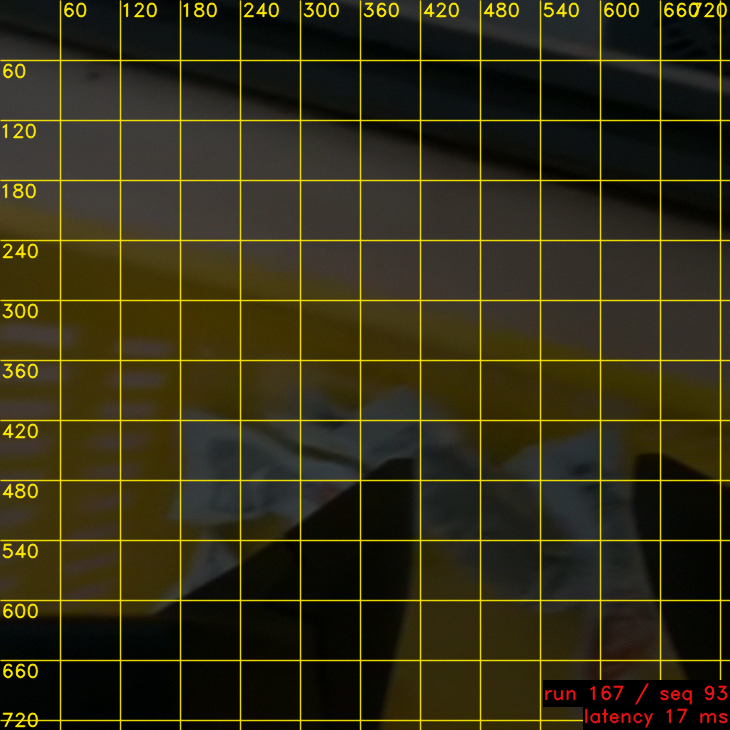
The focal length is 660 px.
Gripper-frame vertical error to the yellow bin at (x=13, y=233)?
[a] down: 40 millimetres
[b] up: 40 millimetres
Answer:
b
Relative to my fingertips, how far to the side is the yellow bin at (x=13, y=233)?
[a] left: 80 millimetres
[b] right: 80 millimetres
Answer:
a
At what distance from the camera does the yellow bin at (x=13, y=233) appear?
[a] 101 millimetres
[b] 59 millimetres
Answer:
a
